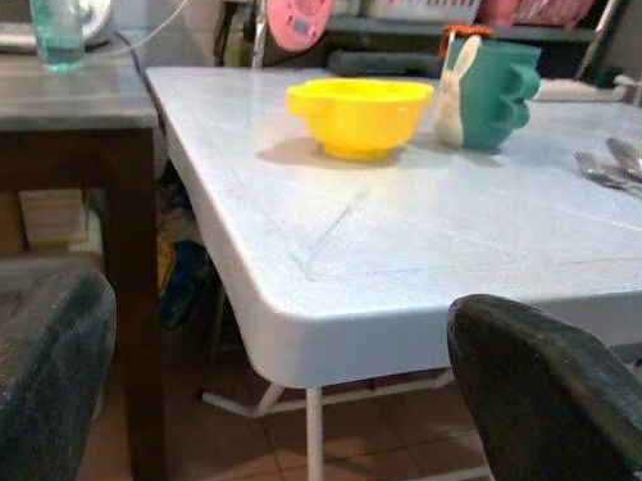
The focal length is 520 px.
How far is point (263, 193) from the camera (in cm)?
39.1
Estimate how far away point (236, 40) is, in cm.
107.8
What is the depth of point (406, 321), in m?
0.271
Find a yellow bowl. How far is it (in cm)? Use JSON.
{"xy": [362, 118], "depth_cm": 44.2}
